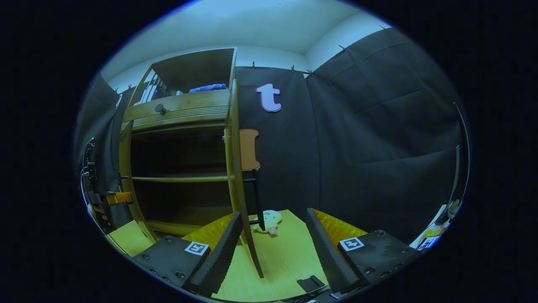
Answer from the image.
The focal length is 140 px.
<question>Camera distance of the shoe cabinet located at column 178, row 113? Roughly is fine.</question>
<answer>Around 0.41 metres.</answer>
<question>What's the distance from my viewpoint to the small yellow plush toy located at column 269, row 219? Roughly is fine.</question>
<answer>I'd say 0.65 metres.</answer>
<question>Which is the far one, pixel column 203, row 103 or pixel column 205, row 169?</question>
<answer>Pixel column 205, row 169 is farther.</answer>
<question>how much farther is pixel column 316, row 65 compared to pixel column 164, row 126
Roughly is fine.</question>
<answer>Just about 1.27 metres.</answer>
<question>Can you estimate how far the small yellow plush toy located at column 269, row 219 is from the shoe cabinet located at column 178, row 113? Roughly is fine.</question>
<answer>Close to 0.71 metres.</answer>
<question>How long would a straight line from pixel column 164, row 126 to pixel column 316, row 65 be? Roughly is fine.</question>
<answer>Straight line: 2.30 metres.</answer>
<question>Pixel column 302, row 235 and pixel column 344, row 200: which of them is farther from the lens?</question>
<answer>Pixel column 344, row 200, I'd say.</answer>
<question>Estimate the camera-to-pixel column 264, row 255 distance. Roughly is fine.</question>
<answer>Somewhere near 0.41 metres.</answer>
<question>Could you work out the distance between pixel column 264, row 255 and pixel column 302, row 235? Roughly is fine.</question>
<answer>0.22 metres</answer>
